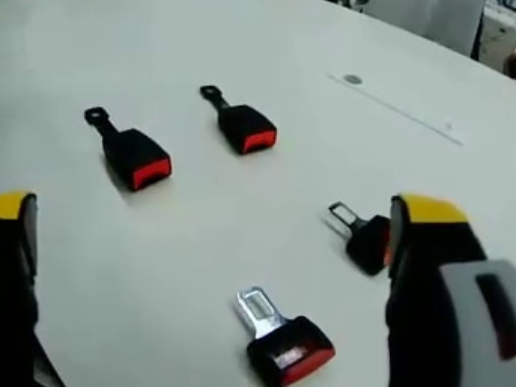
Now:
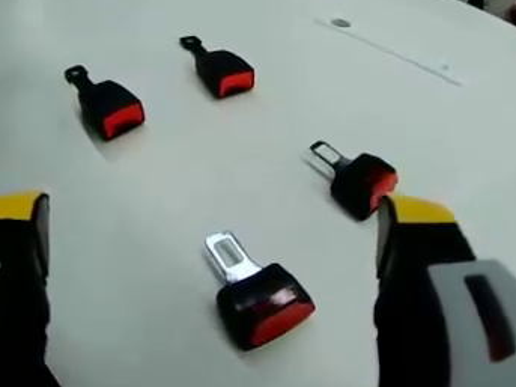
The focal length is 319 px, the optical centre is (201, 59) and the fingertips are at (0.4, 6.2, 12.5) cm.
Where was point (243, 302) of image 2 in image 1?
[272, 350]
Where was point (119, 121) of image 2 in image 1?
[147, 174]
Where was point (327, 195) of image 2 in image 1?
[343, 253]
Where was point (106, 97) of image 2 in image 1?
[134, 148]
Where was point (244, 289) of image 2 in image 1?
[273, 339]
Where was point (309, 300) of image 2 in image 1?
[330, 346]
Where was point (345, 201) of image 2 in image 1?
[360, 259]
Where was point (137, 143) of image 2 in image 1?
[163, 196]
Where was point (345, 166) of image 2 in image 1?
[361, 227]
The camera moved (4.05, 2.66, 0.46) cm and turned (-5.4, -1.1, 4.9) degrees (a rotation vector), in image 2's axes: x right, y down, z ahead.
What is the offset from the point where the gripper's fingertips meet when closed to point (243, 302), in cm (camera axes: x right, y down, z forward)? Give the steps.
Match in image 1: (272, 350)
Lens distortion: too large to triangulate
Estimated depth: about 13.9 cm
Right of the camera: about 2.4 cm
Down from the camera: about 13.6 cm
Offset = (right, down, depth) - fingertips = (2.4, 13.6, 13.9) - (0.4, 6.2, 12.5) = (2.0, 7.4, 1.4) cm
Would closing now pinch that exact spot? no
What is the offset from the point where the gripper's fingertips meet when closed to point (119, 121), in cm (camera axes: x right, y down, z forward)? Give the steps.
Match in image 1: (147, 174)
Lens distortion: small
With the camera's turn undone = (147, 174) rotated by (5.4, 1.1, -4.9) degrees = (163, 145)
Shift in x = 163 - 119 = 44 px
Pixels from centre = 163 - 201 = -38 px
Depth = (focal length * move right - pixels from centre * move ahead) / shift = (319 * 4.05 - (-38) * 0.46) / 44 = (1291.95 - (-17.48)) / 44 = 1309.43 / 44 = 29.8 cm
Right of the camera: about -7.9 cm
Down from the camera: about 6.0 cm
Offset = (right, down, depth) - fingertips = (-7.9, 6.0, 29.8) - (0.4, 6.2, 12.5) = (-8.3, -0.2, 17.3) cm
Would closing now pinch that exact spot? no
